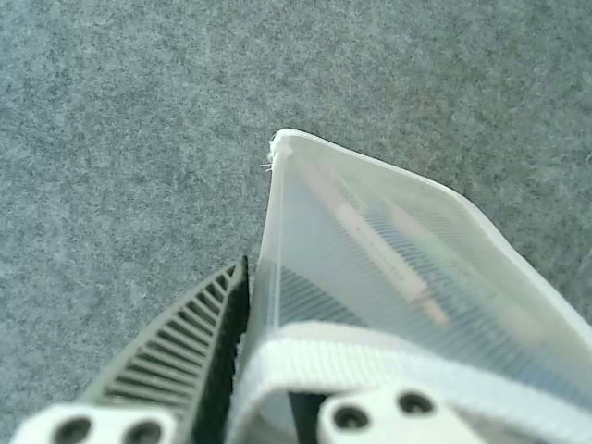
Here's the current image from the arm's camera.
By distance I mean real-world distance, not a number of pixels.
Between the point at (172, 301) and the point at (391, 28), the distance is 0.22m.
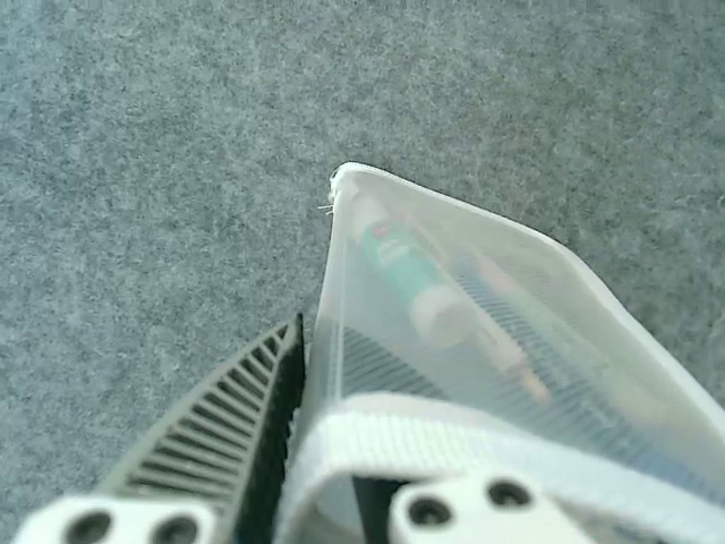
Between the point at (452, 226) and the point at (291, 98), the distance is 0.10m.
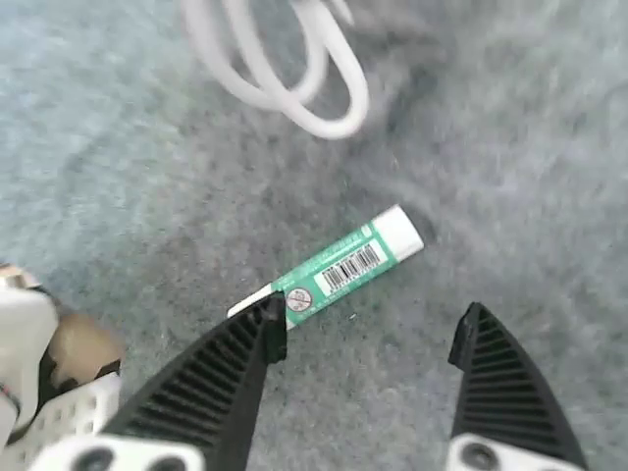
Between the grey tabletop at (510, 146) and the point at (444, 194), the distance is 0.03m.
